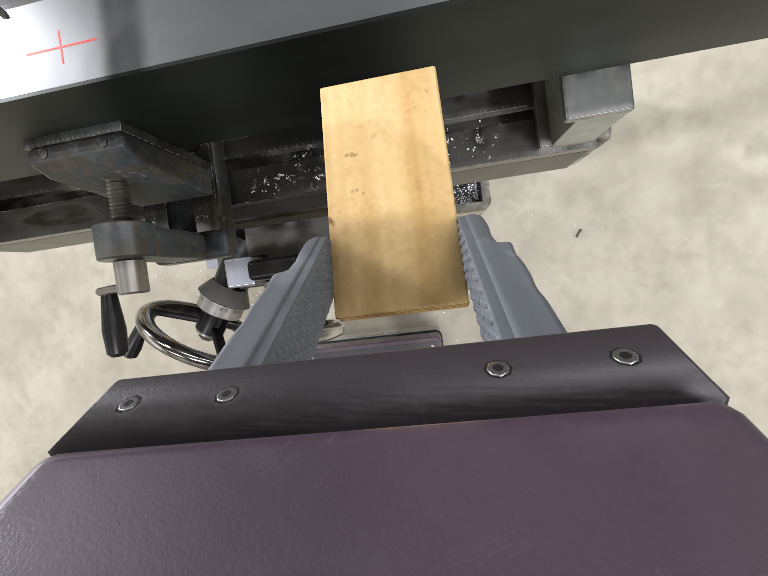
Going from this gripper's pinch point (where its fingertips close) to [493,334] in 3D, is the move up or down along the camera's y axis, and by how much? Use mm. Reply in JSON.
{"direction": "down", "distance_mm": 30}

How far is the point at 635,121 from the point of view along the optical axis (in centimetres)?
118.7

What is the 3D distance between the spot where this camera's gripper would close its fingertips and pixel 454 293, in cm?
3.6

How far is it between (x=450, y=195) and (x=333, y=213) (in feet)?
0.182

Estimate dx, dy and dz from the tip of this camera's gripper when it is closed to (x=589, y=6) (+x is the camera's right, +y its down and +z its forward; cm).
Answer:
(10.2, -12.9, 1.9)

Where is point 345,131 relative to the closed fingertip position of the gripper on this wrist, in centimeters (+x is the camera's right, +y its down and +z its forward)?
(-2.5, -6.0, 0.9)

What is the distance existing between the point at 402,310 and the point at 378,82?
0.117m

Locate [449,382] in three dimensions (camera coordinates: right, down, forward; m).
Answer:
(0.011, 0.016, 0.067)

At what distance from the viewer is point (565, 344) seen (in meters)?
0.070

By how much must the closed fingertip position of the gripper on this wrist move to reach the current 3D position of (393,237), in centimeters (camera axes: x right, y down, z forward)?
(-0.1, -0.5, -0.6)

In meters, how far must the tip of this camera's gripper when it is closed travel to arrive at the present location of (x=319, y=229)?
0.357

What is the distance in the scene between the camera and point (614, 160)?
120.0cm

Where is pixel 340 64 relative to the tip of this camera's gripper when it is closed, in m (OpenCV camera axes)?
(-0.031, -0.113, 0.043)

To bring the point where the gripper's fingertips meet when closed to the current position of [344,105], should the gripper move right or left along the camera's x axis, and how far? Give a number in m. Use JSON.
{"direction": "left", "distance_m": 0.026}

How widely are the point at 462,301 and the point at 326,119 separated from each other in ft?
0.375

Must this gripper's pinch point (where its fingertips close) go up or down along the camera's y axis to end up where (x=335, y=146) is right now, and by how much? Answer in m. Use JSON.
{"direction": "up", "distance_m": 0.052}

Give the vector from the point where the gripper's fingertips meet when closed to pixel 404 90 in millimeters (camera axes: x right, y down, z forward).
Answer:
(5, -80, 9)

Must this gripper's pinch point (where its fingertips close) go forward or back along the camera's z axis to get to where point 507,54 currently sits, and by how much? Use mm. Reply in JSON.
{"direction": "forward", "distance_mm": 56}

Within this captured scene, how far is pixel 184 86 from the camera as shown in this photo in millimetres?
230

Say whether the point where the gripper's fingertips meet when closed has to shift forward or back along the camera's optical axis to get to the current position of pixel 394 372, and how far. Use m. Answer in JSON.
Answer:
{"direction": "back", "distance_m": 0.113}
